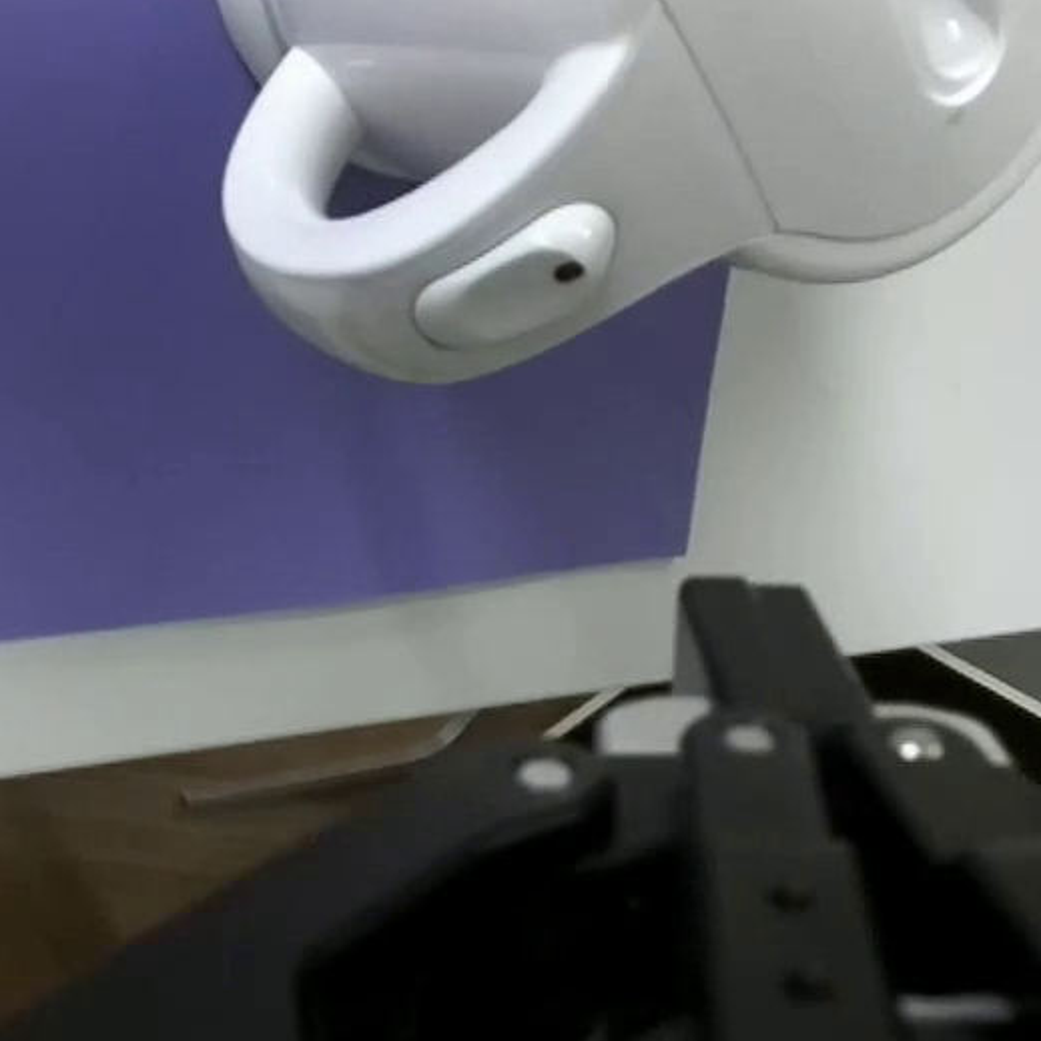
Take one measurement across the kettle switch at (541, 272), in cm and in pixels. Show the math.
True size ≈ 3.8 cm
Edges: (423, 337), (614, 234)
Size in the image = √((614 - 423)² + (337 - 234)²) = 217 px
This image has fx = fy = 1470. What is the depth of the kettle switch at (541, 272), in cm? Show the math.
Distance = focal length × true size / size in the image = 1470 × 3.8 / 217 = 25.7 cm
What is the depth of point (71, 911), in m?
1.298
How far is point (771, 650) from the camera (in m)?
0.147
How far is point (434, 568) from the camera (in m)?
0.473
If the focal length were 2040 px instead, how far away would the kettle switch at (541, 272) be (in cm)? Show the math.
Distance = focal length × true size / size in the image = 2040 × 3.8 / 217 = 35.7 cm
